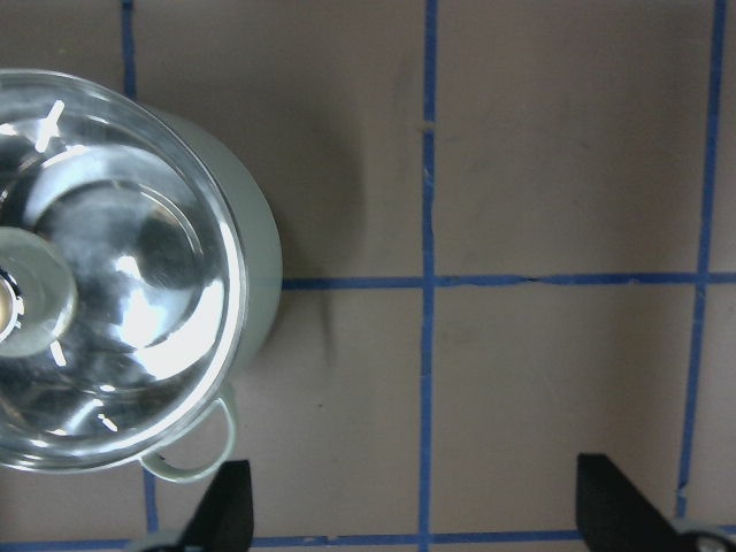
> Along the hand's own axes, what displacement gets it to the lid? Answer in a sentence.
In gripper coordinates, the offset from the fingertips to the lid is 7.8 inches to the left, 0.7 inches up and 9.7 inches forward.
